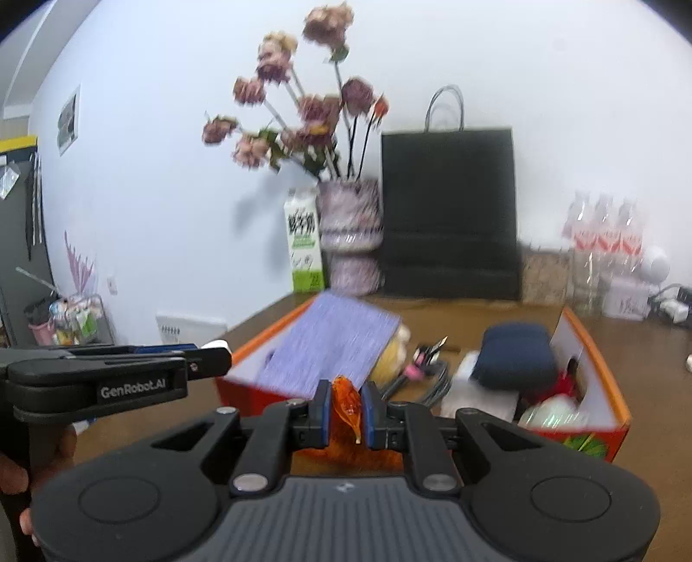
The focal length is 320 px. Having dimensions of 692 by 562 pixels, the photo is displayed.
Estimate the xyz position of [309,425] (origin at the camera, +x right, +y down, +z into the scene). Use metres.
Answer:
(-0.011, 0.034, 0.093)

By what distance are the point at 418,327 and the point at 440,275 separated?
0.210 meters

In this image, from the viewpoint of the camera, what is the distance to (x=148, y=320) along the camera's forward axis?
1231 millimetres

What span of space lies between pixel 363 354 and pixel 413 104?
57.7 centimetres

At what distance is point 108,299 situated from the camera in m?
1.350

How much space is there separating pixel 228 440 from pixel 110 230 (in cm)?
156.2

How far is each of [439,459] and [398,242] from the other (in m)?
0.567

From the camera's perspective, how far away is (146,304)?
120.2 cm

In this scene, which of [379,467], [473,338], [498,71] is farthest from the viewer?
[498,71]

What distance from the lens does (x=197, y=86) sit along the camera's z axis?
2.470 ft

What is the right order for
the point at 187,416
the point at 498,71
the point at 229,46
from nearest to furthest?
the point at 187,416 < the point at 498,71 < the point at 229,46

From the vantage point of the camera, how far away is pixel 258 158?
54.1 centimetres

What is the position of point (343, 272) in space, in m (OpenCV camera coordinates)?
(-0.008, -0.082, 0.670)

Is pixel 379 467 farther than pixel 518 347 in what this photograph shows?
No

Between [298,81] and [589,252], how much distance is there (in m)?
0.766

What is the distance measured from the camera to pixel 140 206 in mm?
1018

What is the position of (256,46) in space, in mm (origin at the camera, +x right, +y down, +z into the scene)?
(-253, -745, 645)

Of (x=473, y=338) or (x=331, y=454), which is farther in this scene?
(x=473, y=338)

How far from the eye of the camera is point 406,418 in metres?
0.091

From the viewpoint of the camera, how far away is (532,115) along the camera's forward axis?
494 mm

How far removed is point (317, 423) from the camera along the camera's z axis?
93 mm

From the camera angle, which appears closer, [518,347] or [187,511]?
[187,511]

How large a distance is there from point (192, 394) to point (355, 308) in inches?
8.97
